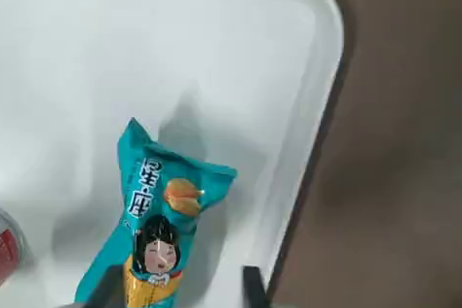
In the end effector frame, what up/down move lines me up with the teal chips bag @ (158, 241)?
Up by 12 millimeters.

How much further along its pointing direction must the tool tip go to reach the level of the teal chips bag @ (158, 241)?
About 13 millimeters.

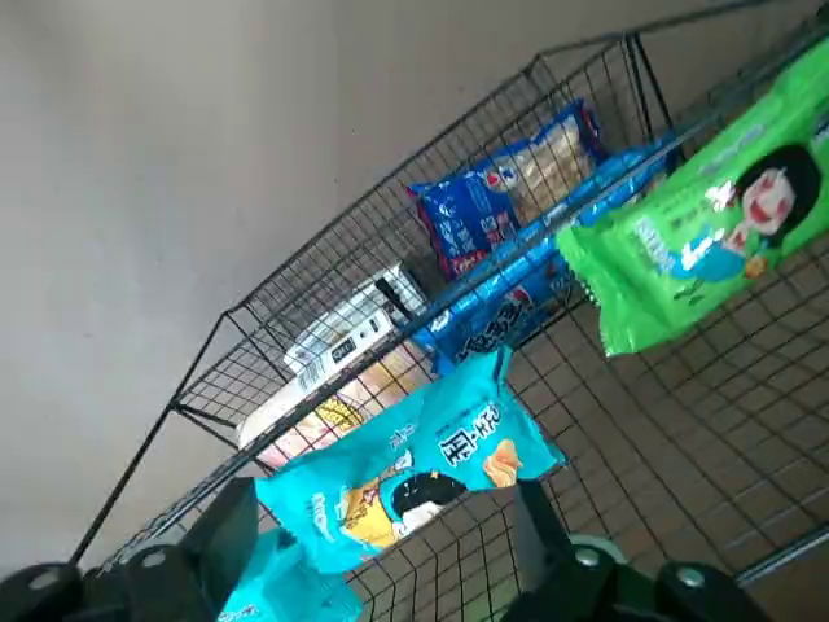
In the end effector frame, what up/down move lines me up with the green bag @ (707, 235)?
Up by 79 millimeters.

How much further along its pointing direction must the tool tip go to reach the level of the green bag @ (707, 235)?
About 15 millimeters.

